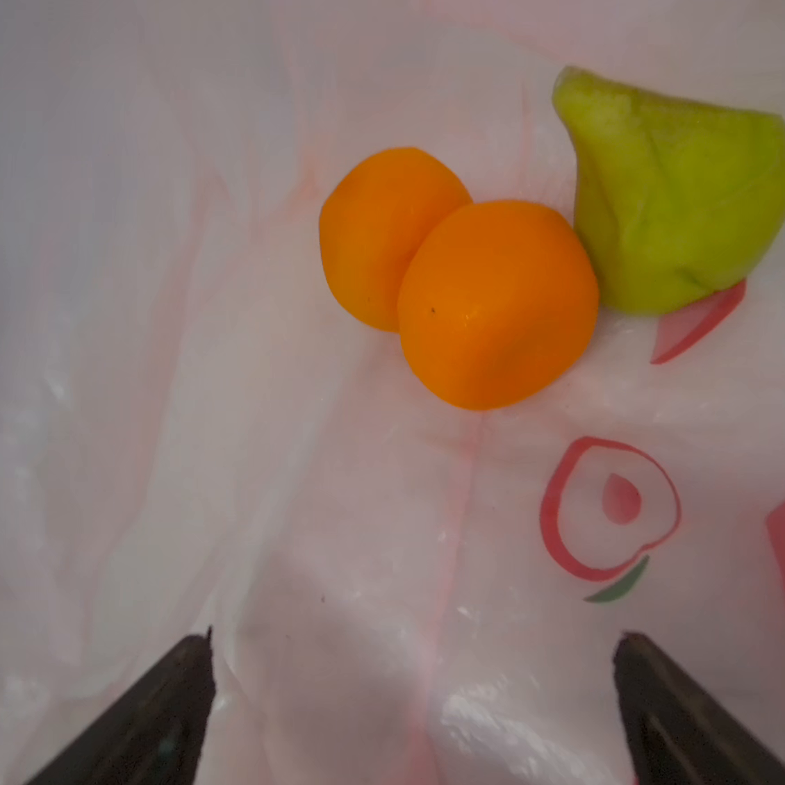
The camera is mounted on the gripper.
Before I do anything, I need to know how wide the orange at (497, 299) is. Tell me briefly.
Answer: The span of the orange at (497, 299) from edge to edge is 73mm.
